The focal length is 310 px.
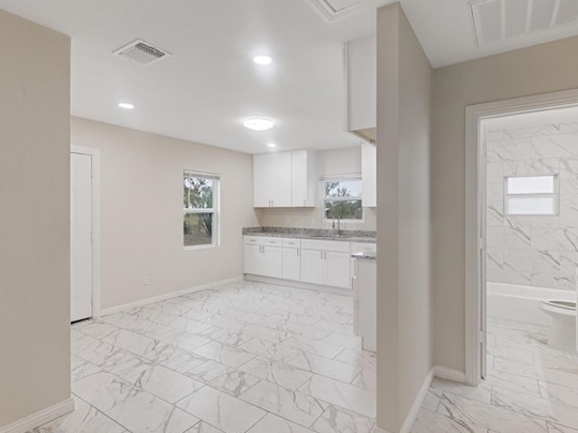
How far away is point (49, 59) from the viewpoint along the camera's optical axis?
2022 millimetres

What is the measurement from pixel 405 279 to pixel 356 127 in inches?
41.1

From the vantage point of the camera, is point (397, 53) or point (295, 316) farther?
point (295, 316)

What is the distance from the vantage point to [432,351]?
2.51 m

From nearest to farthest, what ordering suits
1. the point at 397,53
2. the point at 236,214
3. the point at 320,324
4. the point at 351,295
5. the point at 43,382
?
1. the point at 397,53
2. the point at 43,382
3. the point at 320,324
4. the point at 351,295
5. the point at 236,214

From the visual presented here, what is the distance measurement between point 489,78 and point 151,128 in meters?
4.02

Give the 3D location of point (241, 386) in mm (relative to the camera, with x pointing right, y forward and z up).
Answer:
(-360, 2417, -1305)

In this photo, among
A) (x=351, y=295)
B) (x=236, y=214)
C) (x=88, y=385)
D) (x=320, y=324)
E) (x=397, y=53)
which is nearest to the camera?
(x=397, y=53)

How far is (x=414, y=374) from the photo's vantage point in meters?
2.04

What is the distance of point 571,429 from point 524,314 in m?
2.12

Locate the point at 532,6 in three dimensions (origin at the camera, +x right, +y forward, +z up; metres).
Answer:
(1.36, 1.71, 1.17)

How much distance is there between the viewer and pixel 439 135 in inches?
97.3

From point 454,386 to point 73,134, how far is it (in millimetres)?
4719

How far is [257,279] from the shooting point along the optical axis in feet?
20.4

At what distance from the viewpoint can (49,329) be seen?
6.61 ft

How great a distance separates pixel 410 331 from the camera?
1.94 meters

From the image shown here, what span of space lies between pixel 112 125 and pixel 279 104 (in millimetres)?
2395

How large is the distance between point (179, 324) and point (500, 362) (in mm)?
3353

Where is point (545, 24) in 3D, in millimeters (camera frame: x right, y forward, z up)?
(1561, 1860, 1172)

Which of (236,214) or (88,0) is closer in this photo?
(88,0)

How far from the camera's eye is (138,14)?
6.10 ft

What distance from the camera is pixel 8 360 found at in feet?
6.04

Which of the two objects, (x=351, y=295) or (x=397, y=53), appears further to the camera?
(x=351, y=295)
